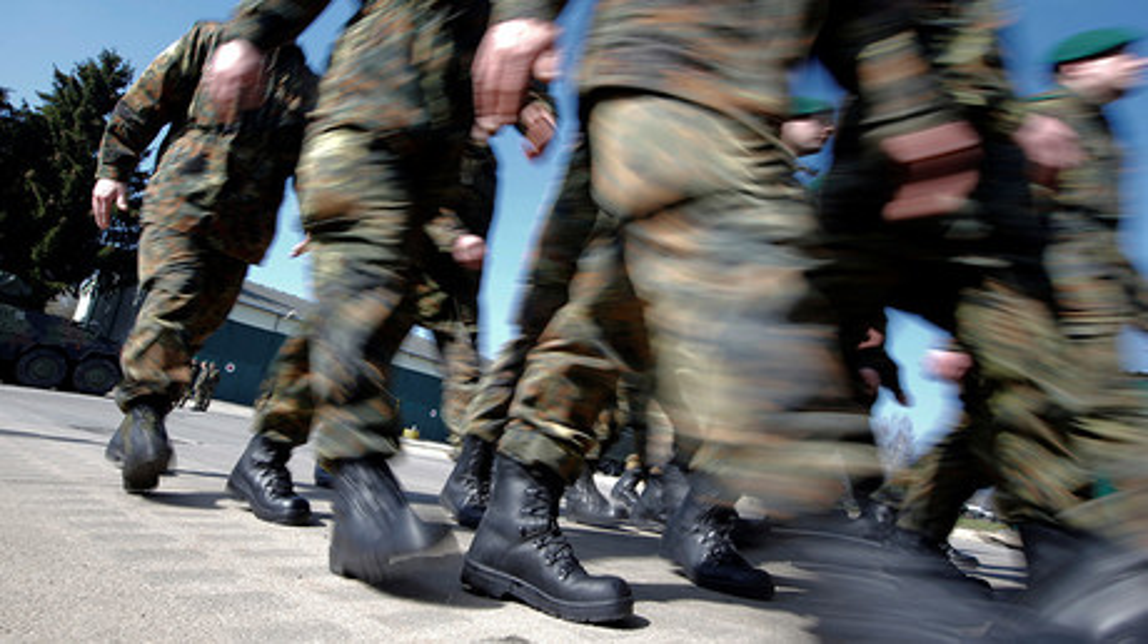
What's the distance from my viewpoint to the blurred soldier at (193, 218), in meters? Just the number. 2.49
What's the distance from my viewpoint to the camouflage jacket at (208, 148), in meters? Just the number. 2.57
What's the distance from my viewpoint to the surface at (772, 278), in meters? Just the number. 1.10
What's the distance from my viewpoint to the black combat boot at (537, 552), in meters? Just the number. 1.70
